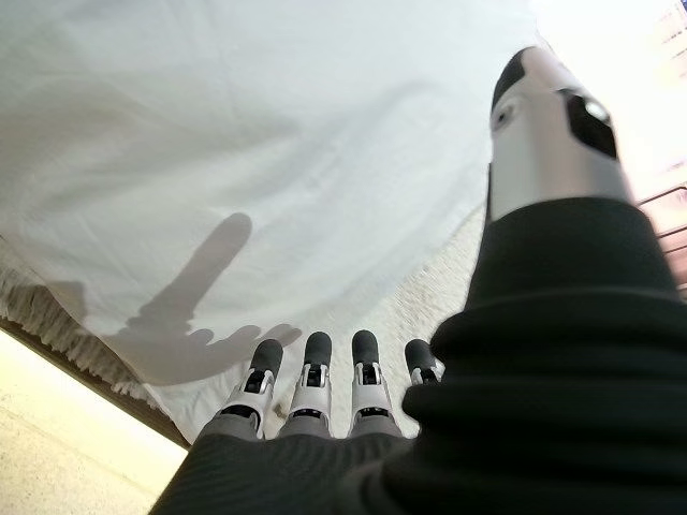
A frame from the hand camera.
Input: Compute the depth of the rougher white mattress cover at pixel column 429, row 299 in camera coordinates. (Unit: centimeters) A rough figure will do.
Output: 29cm
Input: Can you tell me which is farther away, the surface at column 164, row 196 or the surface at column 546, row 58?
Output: the surface at column 164, row 196
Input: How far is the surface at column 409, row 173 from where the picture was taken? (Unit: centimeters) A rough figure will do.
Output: 22cm
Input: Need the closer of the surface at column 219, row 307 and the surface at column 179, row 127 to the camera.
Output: the surface at column 179, row 127
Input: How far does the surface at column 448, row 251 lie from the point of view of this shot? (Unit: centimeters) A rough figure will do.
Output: 28cm
